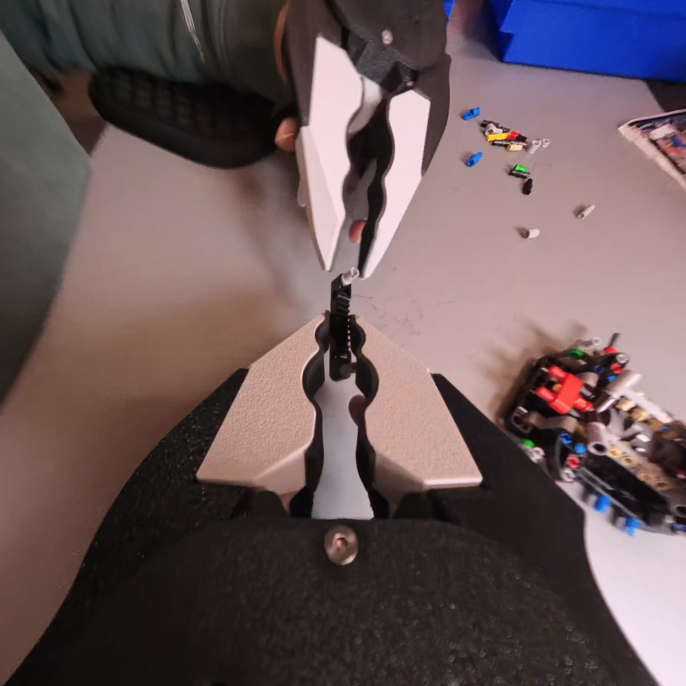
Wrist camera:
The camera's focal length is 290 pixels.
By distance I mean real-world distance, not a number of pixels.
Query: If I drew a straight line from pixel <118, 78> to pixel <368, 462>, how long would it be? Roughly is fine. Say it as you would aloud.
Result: thirty-eight centimetres
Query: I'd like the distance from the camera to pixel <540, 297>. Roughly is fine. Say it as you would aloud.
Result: twenty-one centimetres
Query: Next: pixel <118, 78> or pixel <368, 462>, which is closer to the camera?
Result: pixel <368, 462>
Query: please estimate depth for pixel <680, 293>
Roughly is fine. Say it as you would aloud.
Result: twenty-two centimetres
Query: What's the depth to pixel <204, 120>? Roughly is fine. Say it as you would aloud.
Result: twenty-four centimetres
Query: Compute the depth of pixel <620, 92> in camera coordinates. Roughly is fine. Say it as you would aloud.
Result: thirty-two centimetres
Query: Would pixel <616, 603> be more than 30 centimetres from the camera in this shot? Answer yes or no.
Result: no
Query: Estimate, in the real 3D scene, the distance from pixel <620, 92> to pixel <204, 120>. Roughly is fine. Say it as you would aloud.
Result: forty-four centimetres
